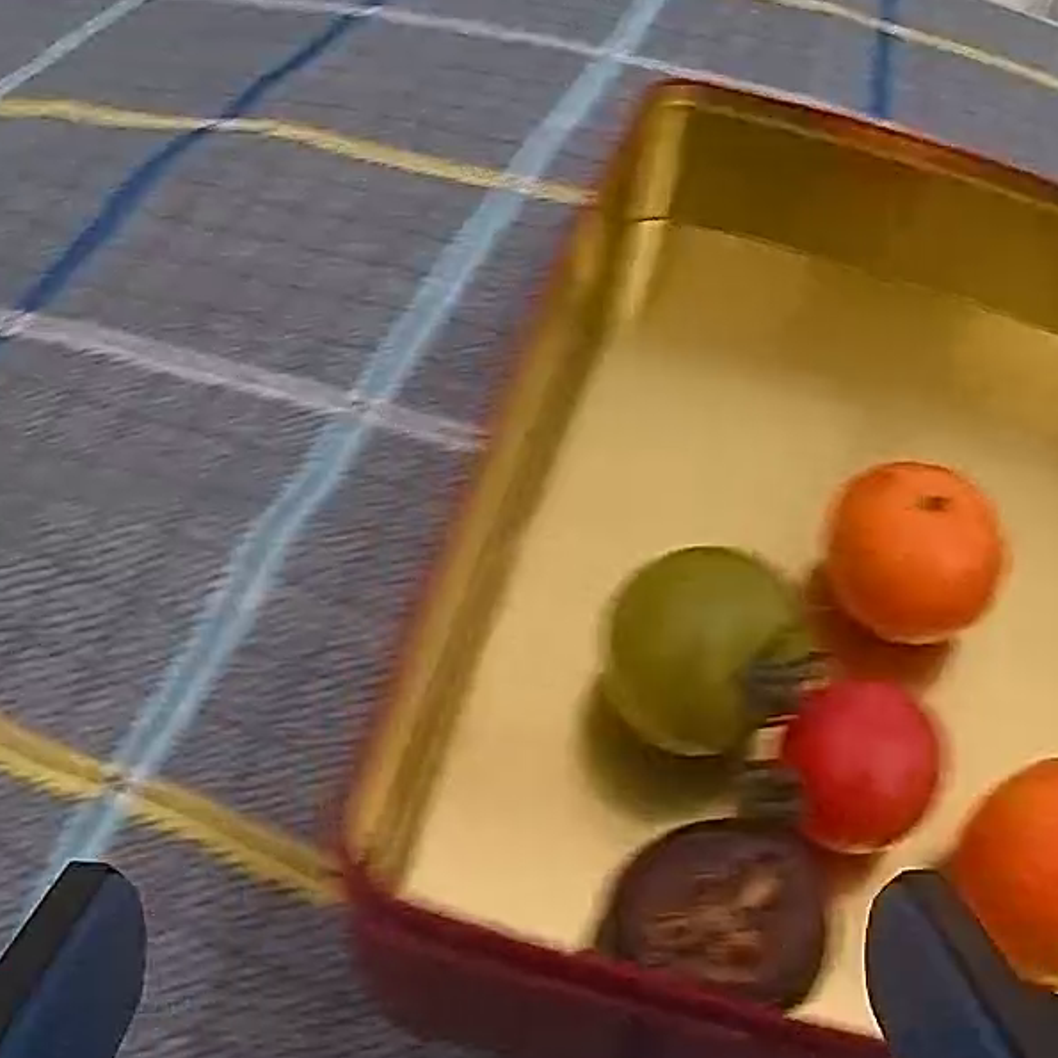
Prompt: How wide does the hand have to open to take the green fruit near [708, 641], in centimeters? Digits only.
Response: 3.6

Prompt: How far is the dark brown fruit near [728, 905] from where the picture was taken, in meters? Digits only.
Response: 0.159

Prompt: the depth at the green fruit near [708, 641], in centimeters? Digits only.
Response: 18.0

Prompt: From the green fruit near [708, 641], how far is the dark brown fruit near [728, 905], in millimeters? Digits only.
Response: 45

